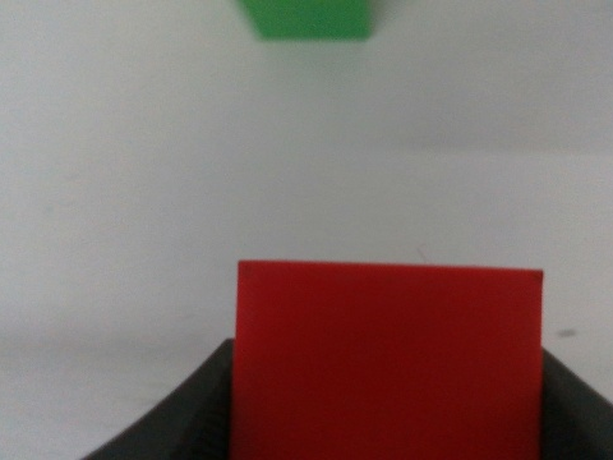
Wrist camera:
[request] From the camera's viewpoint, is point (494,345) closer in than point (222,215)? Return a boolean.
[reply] True
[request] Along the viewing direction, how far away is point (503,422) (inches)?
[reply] 3.8
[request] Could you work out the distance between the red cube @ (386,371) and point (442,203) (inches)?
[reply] 6.4
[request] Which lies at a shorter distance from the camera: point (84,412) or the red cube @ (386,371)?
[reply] red cube @ (386,371)
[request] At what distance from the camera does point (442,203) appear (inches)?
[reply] 9.8
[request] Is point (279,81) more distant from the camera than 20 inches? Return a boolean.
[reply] False
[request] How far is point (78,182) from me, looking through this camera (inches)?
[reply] 10.8
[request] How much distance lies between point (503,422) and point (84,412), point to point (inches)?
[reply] 8.9
